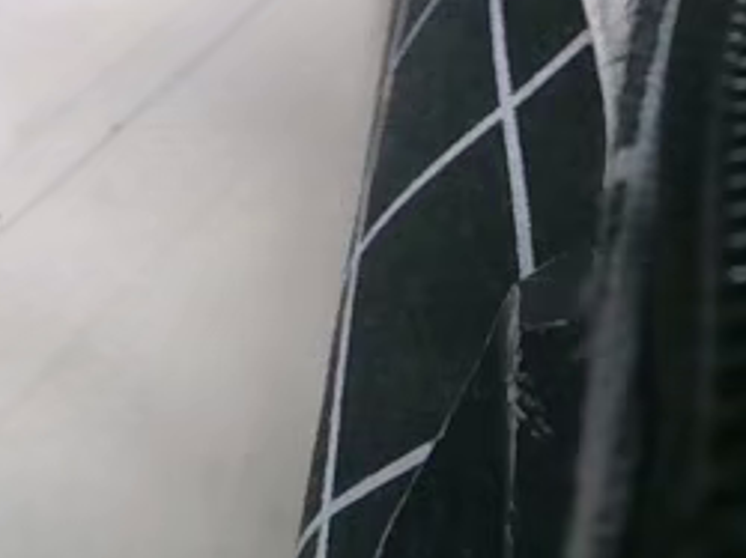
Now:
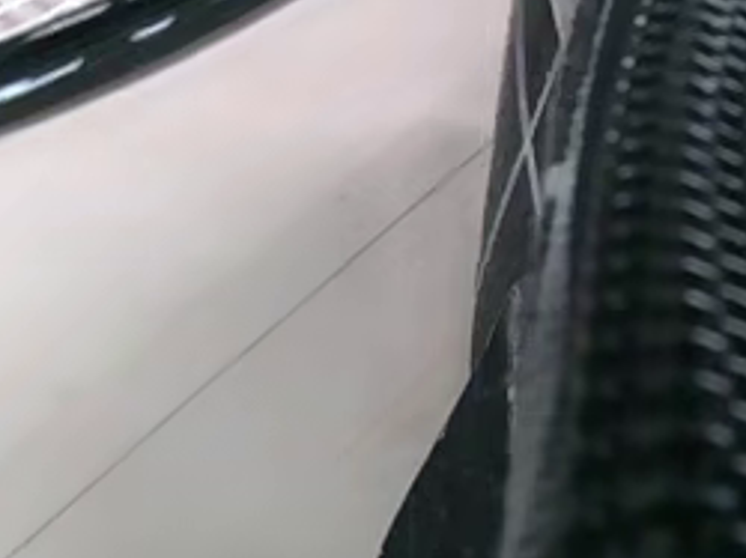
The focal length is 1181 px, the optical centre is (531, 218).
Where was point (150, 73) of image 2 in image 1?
out of view
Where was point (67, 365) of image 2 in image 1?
out of view
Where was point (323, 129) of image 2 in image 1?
out of view
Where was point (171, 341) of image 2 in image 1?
out of view
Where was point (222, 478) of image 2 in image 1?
[333, 15]
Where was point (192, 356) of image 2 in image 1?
out of view
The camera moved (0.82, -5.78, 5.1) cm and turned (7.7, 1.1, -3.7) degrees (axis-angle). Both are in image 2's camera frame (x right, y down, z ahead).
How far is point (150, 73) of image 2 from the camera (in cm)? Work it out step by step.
Same point in image 1: out of view, so can't triangulate
Estimated depth ≈ 32.9 cm
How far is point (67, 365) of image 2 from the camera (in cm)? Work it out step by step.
Same point in image 1: out of view, so can't triangulate
Estimated depth ≈ 23.7 cm
